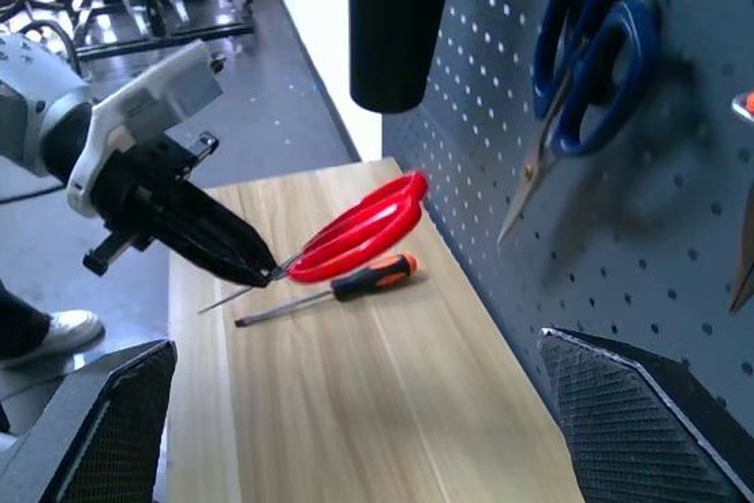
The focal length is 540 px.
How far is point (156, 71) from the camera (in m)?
0.27
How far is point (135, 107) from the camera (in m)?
0.27
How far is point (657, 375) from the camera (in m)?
0.07
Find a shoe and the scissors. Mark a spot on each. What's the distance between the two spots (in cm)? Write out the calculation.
Shoe: at (73, 327), depth: about 139.9 cm
Scissors: at (369, 227), depth: about 27.7 cm
Offset across the image: about 65.3 cm
Depth offset = 139.9 - 27.7 = 112.2 cm
Total distance = sqrt(offset across the image^2 + depth offset^2) = sqrt(65.3^2 + 112.2^2) = 129.8 cm
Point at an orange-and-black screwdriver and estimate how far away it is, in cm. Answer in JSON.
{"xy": [388, 271], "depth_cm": 51.2}
